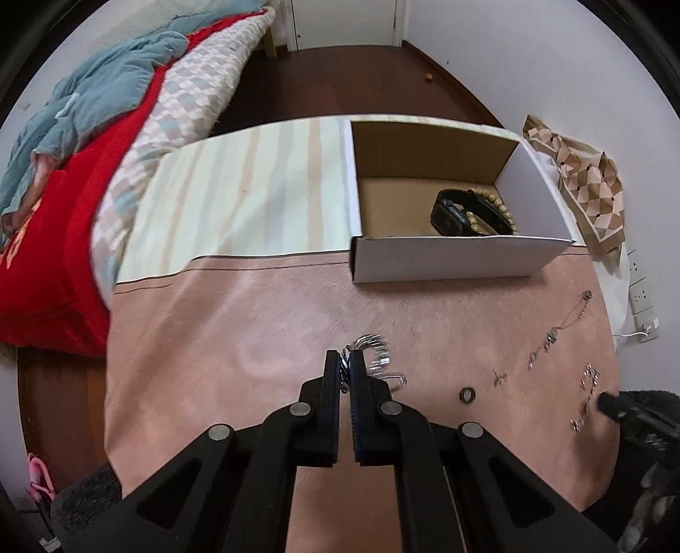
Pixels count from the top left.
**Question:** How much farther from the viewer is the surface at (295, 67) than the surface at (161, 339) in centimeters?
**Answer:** The gap is 106.3 centimeters.

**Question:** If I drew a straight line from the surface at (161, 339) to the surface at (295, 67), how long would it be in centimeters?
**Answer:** My estimate is 185.6 centimeters.

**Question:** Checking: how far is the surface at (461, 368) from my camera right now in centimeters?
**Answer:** Somewhere near 18.4 centimeters.

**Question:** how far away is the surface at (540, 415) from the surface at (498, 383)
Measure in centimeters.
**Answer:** Roughly 6.2 centimeters in a straight line.

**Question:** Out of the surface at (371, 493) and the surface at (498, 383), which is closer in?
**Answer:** Looks like the surface at (371, 493).

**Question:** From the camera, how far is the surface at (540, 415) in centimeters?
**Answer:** Approximately 16.3 centimeters.

